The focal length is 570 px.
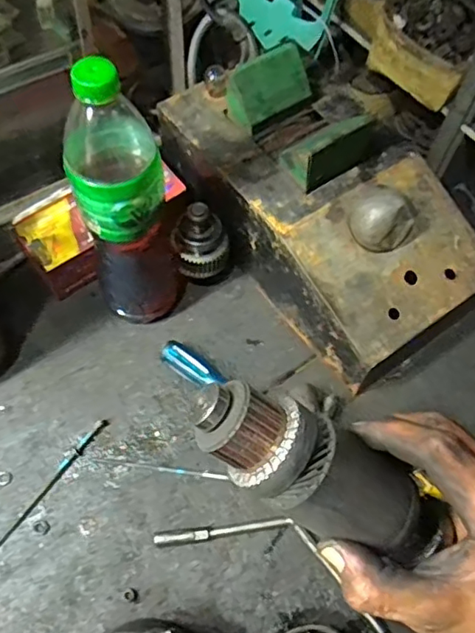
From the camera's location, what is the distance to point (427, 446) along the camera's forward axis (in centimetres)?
25.8

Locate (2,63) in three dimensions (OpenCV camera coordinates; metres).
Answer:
(-0.215, -0.226, 0.557)

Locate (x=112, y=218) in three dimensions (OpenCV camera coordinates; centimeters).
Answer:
(-10.0, -7.5, 46.9)

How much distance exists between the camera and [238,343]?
0.616 m

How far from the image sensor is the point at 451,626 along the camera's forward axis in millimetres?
248

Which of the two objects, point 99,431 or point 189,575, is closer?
point 189,575

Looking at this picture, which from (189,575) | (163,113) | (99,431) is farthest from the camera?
(163,113)

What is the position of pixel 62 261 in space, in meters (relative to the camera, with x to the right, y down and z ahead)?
(-0.175, -0.050, 0.583)

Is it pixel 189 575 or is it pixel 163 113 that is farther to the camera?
pixel 163 113

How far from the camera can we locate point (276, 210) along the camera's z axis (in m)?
0.556

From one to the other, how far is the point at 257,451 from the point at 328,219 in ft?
1.173

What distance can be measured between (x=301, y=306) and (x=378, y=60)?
1.200 metres

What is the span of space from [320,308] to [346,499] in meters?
0.312

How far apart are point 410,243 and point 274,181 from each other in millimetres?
146

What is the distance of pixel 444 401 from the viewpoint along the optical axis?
59.4 centimetres

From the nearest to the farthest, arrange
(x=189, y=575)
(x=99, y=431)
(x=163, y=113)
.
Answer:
(x=189, y=575)
(x=99, y=431)
(x=163, y=113)

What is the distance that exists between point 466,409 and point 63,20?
559 mm

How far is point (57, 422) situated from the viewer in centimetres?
55.9

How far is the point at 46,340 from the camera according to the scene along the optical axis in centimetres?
60.4

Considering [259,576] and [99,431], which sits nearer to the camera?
[259,576]

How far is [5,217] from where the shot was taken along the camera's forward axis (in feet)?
2.173

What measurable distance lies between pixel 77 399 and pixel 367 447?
0.372m

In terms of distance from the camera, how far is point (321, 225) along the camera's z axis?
55.6 centimetres
